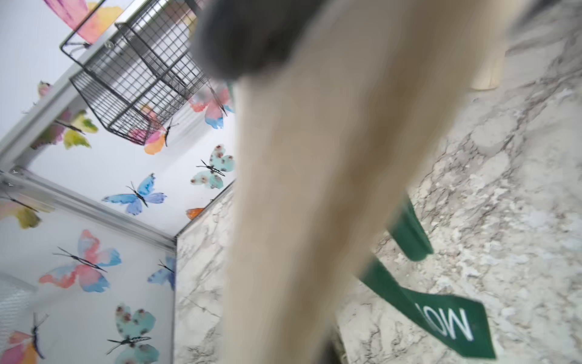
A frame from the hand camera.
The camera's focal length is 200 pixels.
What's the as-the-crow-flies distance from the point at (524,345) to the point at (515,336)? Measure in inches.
That's roughly 0.3in.
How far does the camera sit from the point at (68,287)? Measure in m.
Close to 0.437m.
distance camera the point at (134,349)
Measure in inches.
Roughly 18.3in from the viewpoint.
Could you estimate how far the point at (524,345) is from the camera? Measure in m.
0.211m or so.
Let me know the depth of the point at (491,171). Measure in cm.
Somewhere near 30.3cm.
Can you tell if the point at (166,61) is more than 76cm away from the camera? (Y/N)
N
